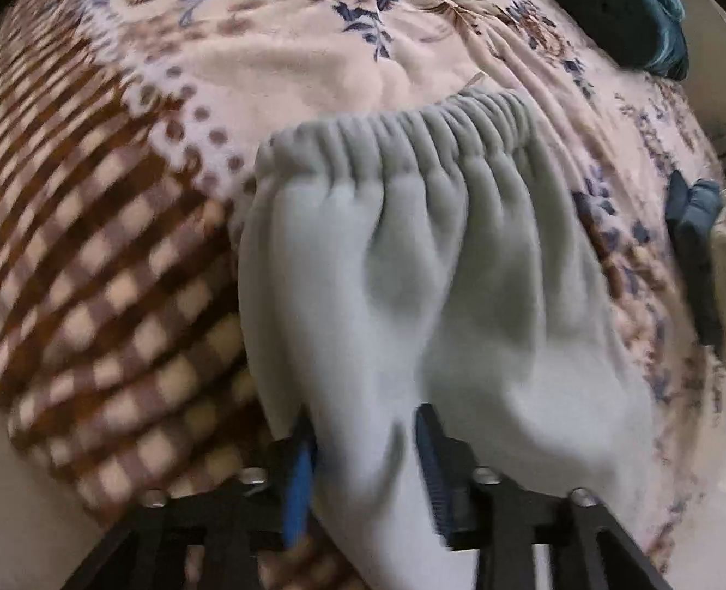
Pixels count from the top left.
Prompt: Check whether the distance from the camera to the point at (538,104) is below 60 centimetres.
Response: Yes

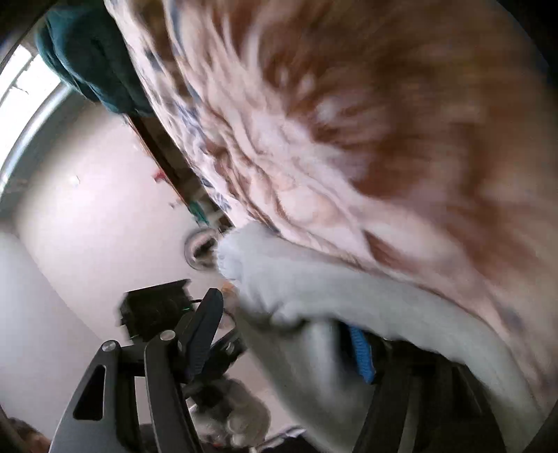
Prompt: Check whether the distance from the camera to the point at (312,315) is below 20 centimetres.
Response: Yes

